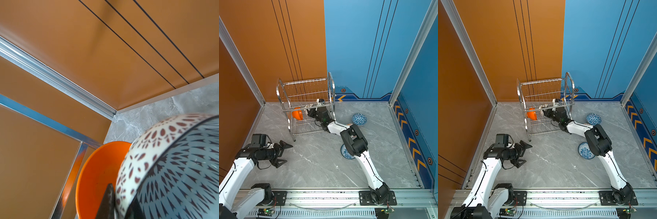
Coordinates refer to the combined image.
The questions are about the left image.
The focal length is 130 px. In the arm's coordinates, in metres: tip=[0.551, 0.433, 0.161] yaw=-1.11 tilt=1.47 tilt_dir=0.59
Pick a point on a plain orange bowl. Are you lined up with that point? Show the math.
Plain orange bowl: at (96, 180)
Where the gripper would land, going straight down: (169, 210)
Error right in the picture ≈ -0.068 m
Error up in the picture ≈ 0.043 m
Picture right, in the arm's axes = (cos(yaw), sin(yaw)) = (cos(-1.11), sin(-1.11)) = (0.445, -0.896)
Picture up, in the arm's axes = (-sin(yaw), cos(yaw)) = (0.896, 0.445)
Move = error right * picture right + error up * picture up = -0.068 * (0.445, -0.896) + 0.043 * (0.896, 0.445) = (0.008, 0.080) m
Target = tip + move = (0.551, 0.433) + (0.008, 0.080) = (0.559, 0.513) m
Distance to move = sqrt(0.008^2 + 0.080^2) = 0.080 m
Lined up (within 0.02 m)? 0.080 >= 0.02, so no
